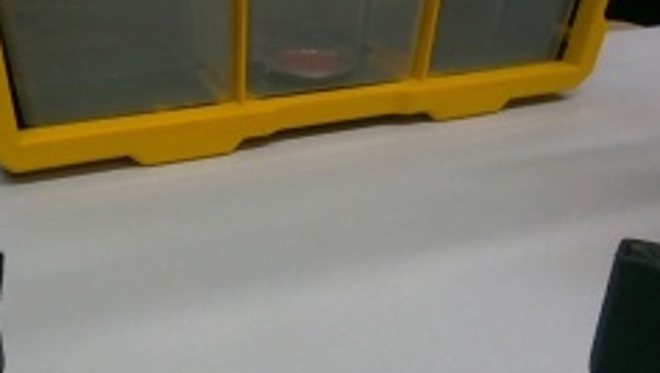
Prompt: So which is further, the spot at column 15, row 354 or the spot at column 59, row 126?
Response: the spot at column 59, row 126

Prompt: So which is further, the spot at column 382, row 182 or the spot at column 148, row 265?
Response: the spot at column 382, row 182

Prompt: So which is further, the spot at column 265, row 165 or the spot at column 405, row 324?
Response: the spot at column 265, row 165

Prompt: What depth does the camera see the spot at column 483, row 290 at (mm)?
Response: 251 mm

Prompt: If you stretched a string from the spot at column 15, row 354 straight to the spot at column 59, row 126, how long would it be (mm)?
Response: 145 mm

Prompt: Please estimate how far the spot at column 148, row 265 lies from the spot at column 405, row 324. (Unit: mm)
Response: 105 mm

